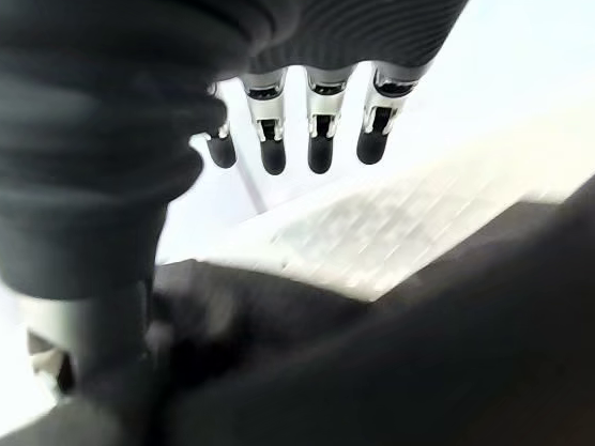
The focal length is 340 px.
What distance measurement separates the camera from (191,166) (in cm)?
6.7

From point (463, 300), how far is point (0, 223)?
0.114m

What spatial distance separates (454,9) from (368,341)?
0.295 feet

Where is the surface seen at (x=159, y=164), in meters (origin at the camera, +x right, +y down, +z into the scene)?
(-0.024, -0.010, 0.059)

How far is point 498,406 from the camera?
0.271 feet

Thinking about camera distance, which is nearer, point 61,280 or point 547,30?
point 61,280

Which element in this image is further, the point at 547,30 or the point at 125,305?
the point at 547,30

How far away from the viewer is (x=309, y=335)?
0.119 metres

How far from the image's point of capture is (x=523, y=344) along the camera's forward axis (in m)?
0.092

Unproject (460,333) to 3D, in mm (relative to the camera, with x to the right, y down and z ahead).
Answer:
(46, 31, 96)

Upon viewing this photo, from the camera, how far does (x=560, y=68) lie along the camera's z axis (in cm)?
33.6

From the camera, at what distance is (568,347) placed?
0.089 m

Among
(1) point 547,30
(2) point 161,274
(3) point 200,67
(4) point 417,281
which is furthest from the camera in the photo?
(1) point 547,30

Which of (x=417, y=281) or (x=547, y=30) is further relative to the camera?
(x=547, y=30)

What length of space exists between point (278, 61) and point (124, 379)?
0.320 feet

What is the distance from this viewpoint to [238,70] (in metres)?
0.067

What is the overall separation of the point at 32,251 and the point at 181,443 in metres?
0.058

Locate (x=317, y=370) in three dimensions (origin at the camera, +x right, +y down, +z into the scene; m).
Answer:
(0.006, 0.042, 0.095)

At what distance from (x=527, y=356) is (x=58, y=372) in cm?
11.6

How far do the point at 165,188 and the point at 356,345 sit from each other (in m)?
0.069

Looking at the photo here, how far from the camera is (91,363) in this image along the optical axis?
0.075 m

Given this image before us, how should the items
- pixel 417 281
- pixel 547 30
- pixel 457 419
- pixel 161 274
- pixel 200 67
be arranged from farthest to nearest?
pixel 547 30 > pixel 161 274 > pixel 417 281 > pixel 457 419 > pixel 200 67

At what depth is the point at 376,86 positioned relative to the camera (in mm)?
143
